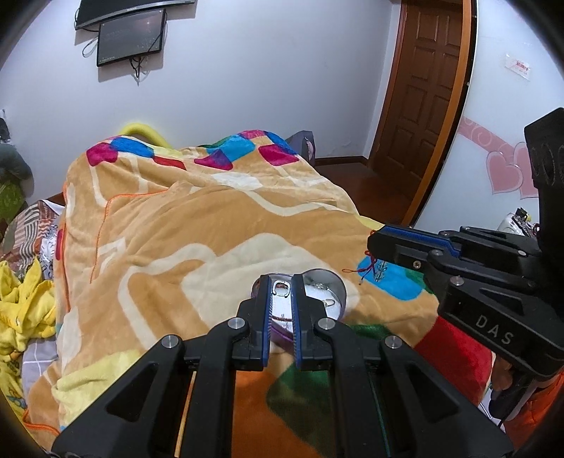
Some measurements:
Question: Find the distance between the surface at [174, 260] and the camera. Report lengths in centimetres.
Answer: 25.2 centimetres.

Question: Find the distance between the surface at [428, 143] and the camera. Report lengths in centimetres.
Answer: 140.4 centimetres.

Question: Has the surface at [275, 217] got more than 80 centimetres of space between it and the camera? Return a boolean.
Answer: False

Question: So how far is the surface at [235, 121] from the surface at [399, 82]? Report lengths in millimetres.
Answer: 1501 millimetres.

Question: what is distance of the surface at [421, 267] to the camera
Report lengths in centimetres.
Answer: 10.0 centimetres.

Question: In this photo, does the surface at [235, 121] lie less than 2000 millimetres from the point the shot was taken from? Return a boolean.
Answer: True

